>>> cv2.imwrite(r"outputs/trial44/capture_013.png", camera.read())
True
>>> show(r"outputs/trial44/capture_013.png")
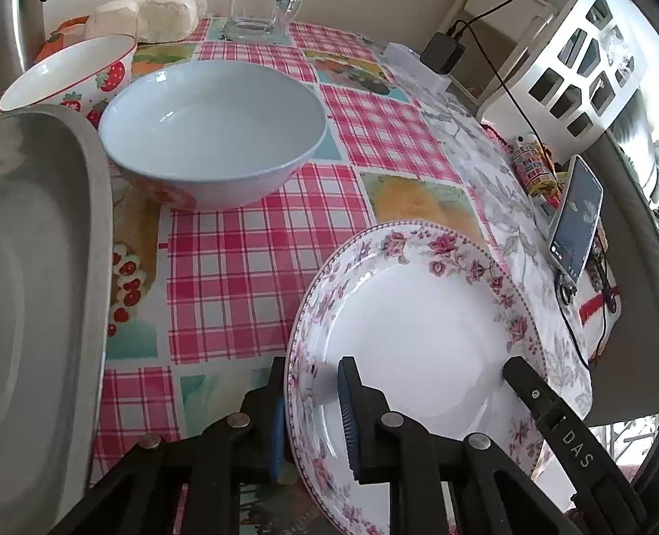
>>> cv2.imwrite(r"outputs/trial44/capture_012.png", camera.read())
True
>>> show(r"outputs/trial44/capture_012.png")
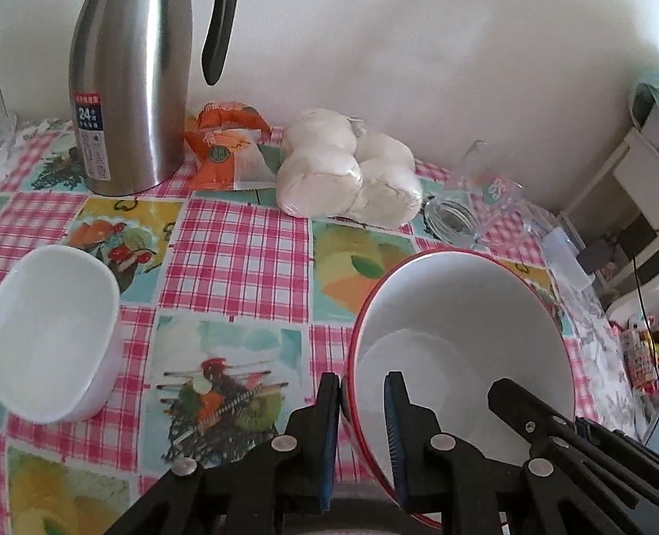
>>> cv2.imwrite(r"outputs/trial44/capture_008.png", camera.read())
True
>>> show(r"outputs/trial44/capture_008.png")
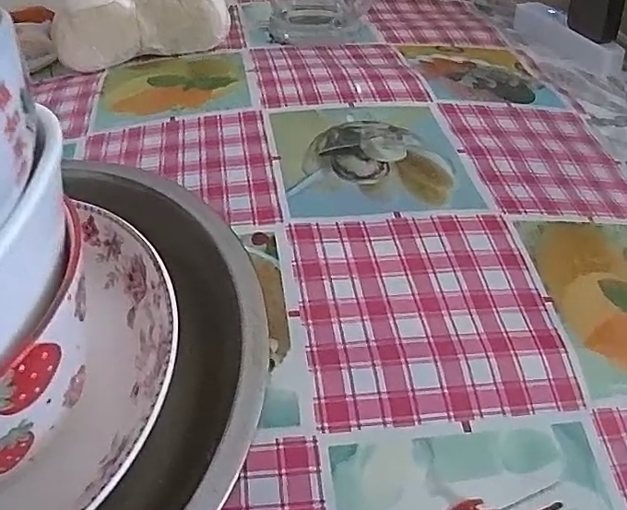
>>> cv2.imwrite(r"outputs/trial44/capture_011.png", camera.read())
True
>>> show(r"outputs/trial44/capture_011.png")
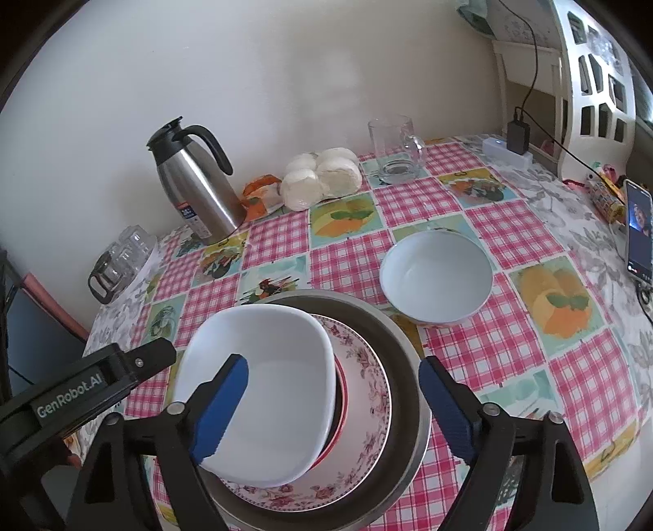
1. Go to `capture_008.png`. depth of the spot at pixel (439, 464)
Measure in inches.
8.1 inches
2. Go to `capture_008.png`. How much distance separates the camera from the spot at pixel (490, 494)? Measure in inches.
7.7 inches
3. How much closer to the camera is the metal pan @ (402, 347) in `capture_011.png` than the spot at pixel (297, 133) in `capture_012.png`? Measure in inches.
4.9 inches
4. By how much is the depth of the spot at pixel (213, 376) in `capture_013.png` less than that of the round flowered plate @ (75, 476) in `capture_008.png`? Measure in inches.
1.6 inches
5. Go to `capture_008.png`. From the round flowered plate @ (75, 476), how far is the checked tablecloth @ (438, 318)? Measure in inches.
6.8 inches
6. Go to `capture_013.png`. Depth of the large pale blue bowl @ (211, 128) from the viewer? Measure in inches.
5.7 inches
